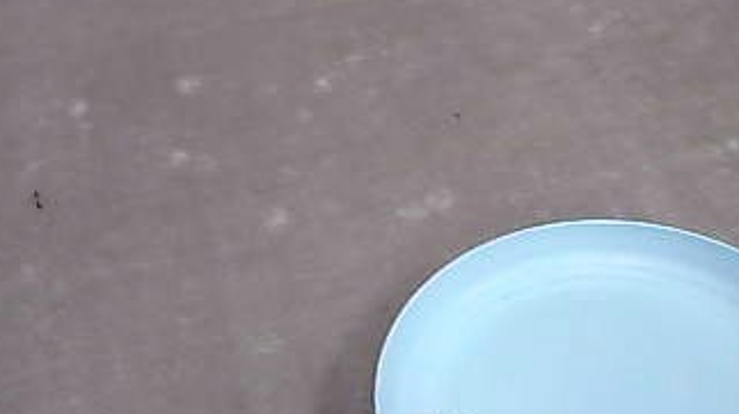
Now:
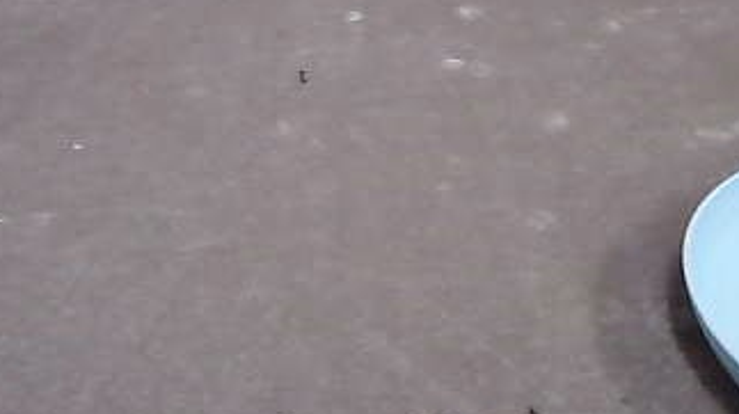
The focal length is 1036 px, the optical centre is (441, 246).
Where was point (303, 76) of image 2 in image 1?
[37, 200]
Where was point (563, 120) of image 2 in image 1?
[283, 216]
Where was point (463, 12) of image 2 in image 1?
[183, 86]
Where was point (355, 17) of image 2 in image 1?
[79, 108]
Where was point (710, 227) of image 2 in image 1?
[397, 354]
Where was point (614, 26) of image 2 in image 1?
[323, 85]
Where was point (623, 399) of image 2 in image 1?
out of view
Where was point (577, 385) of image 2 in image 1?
out of view
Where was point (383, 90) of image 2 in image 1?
[117, 206]
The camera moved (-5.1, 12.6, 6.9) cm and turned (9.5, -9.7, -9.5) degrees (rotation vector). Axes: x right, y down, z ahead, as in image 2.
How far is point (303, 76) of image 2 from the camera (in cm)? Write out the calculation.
Same point in image 1: (37, 200)
Lens distortion: small
Without the rotation = (37, 200) rotated by (-9.5, 9.7, 9.5) degrees = (226, 321)
Shift in y = 321 - 76 = 245 px
Pixels from centre = 321 - 246 = 75 px
Depth = (focal length · move down - pixels from centre · move ahead) / shift = (1036 · 12.6 - 75 · 6.9) / 245 = (13053.6 - 517.5) / 245 = 12536.1 / 245 = 51.2 cm
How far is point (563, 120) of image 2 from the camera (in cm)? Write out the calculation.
Same point in image 1: (283, 216)
Lens distortion: small
Without the rotation = (283, 216) rotated by (-9.5, 9.7, 9.5) degrees = (452, 376)
Shift in y = 376 - 120 = 256 px
Pixels from centre = 376 - 246 = 130 px
Depth = (focal length · move down - pixels from centre · move ahead) / shift = (1036 · 12.6 - 130 · 6.9) / 256 = (13053.6 - 897) / 256 = 12156.6 / 256 = 47.5 cm
